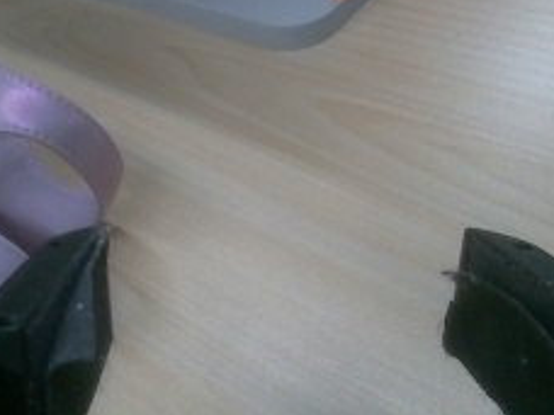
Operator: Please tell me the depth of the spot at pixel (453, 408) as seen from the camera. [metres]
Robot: 0.132 meters
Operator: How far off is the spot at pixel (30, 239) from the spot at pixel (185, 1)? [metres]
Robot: 0.143 meters
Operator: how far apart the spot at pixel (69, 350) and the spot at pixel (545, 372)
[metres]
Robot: 0.068 meters
